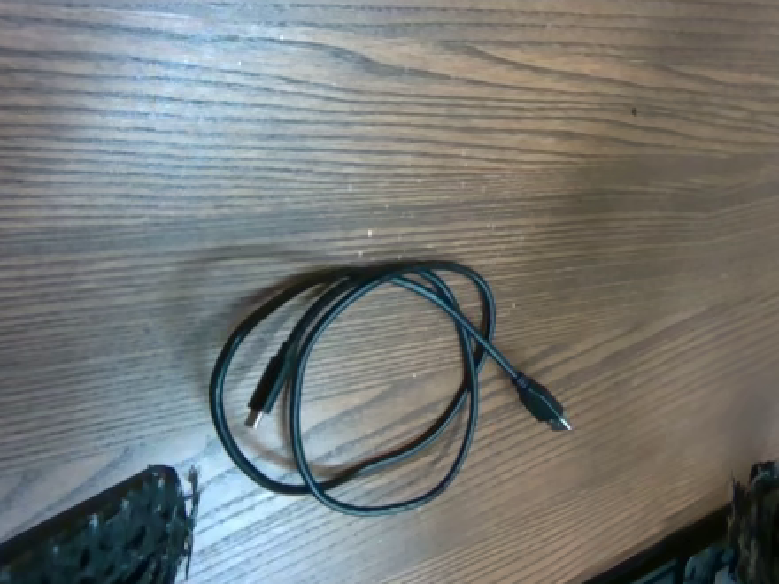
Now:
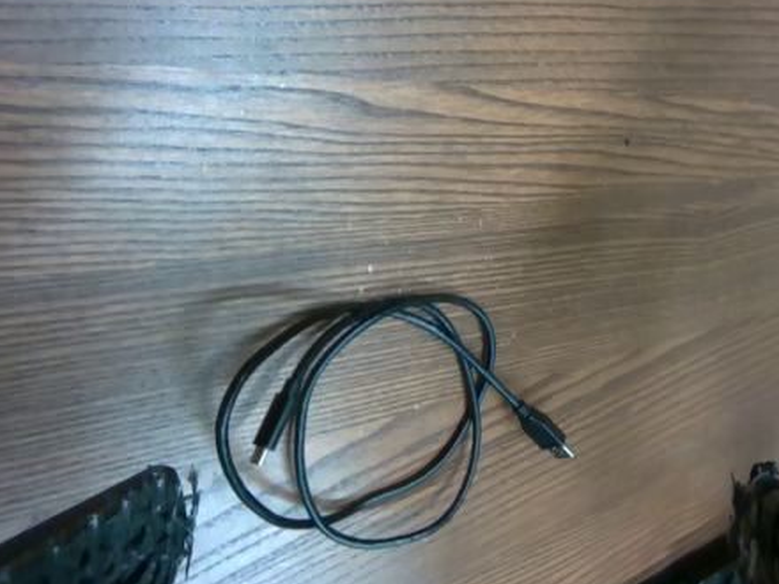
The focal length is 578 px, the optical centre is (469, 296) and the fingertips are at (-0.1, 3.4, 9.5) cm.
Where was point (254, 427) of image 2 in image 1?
[249, 391]
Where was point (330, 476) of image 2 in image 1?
[325, 443]
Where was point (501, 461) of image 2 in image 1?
[498, 432]
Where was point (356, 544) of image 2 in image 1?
[351, 511]
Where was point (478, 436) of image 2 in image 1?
[476, 406]
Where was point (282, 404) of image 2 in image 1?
[277, 369]
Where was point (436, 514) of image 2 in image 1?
[431, 483]
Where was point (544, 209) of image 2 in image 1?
[548, 178]
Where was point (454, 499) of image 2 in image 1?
[449, 469]
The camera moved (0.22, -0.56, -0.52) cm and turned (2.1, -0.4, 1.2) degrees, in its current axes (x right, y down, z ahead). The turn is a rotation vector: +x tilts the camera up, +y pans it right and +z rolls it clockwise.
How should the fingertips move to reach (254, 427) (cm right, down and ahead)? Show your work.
Same point in image 1: (249, 391)
Lens distortion: small
Without the rotation = (249, 391) rotated by (-2.1, 0.4, -1.2) degrees = (254, 417)
Disparity in y = 417 − 427 = -10 px
Pixels from centre = 417 − 296 = 121 px
Depth = (focal length × move down − pixels from centre × move ahead) ÷ disparity = (578 × (-0.56) − 121 × (-0.52)) ÷ (-10) = (-323.68 − (-62.92)) ÷ (-10) = -260.76 ÷ (-10) = 26.1 cm
Right of the camera = (x − centre x) × depth ÷ focal length = (254 − 469) × 26.1 ÷ 578 = -9.7 cm
Down from the camera = (y − centre y) × depth ÷ focal length = (427 − 296) × 26.1 ÷ 578 = 5.9 cm
From the fingertips = (right, down, depth) − fingertips = (-9.7, 5.9, 26.1) − (-0.1, 3.4, 9.5) = (-9.6, 2.5, 16.6) cm
Between the fingers? no
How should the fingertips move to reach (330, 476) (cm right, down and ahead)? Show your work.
Same point in image 1: (325, 443)
Lens distortion: small
Without the rotation = (325, 443) rotated by (-2.1, 0.4, -1.2) degrees = (331, 468)
Disparity in y = 468 − 476 = -8 px, too small to triangulate
Estimated depth ≈ 28.4 cm
Right of the camera = (x − centre x) × depth ÷ focal length = (330 − 469) × 28.4 ÷ 578 = -6.8 cm
Down from the camera = (y − centre y) × depth ÷ focal length = (476 − 296) × 28.4 ÷ 578 = 8.8 cm
From the fingertips = (right, down, depth) − fingertips = (-6.8, 8.8, 28.4) − (-0.1, 3.4, 9.5) = (-6.7, 5.4, 18.9) cm
Between the fingers? no
